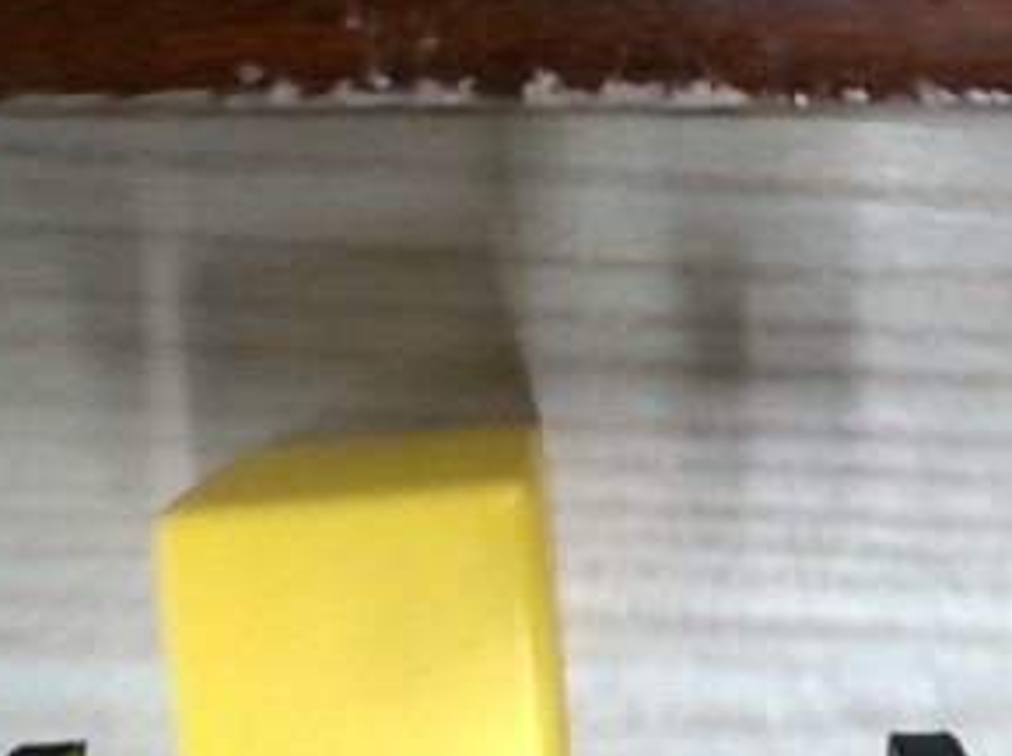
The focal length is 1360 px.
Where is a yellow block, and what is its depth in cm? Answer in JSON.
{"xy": [362, 656], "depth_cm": 15.6}
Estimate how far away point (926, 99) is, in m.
0.130
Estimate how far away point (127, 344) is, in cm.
21.9
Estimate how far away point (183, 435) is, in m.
0.220
